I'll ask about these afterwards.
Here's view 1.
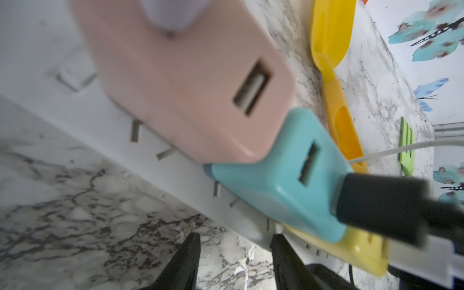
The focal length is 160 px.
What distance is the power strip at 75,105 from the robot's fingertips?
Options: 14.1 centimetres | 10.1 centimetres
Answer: 10.1 centimetres
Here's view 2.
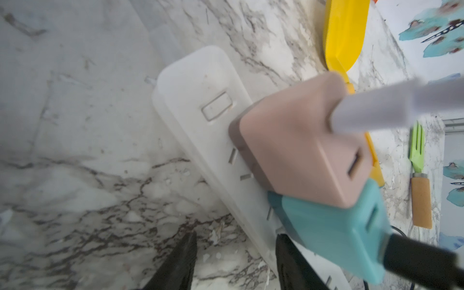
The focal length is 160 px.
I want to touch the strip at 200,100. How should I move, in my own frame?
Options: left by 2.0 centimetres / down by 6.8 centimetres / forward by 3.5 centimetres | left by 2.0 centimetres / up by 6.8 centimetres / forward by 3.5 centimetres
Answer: left by 2.0 centimetres / up by 6.8 centimetres / forward by 3.5 centimetres
